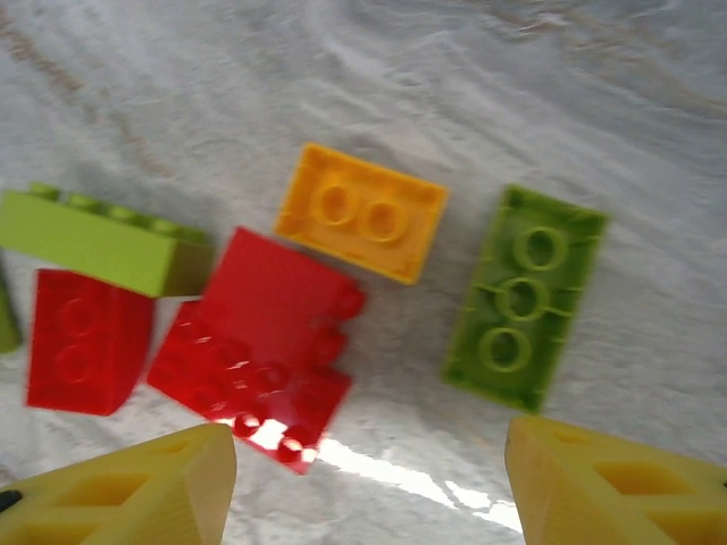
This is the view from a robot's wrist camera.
If the lime green brick at [541, 244] were stacked directly on top of the red lego at [92, 328], which way would the lime green brick at [541, 244] have to shift sideways in the image: left or right?
a: right
b: left
Answer: b
Pushing the longer lime brick at [150, 256] over toward the lime green brick at [541, 244]: left or right, camera view?
a: left
b: right
Answer: b
